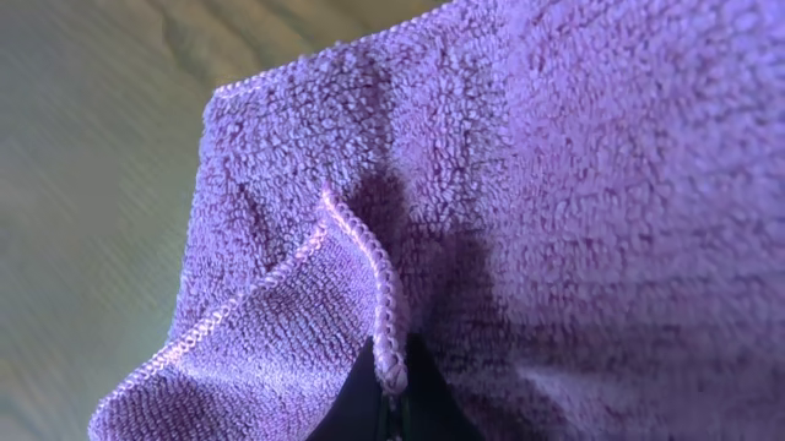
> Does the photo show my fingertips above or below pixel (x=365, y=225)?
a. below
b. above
a. below
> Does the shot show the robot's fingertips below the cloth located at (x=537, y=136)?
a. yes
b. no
a. yes
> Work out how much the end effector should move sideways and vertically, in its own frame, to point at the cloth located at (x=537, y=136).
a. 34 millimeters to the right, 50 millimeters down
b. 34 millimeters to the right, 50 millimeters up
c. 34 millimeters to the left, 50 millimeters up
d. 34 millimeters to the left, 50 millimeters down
b. 34 millimeters to the right, 50 millimeters up
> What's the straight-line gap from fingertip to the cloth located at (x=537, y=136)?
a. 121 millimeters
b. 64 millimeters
b. 64 millimeters
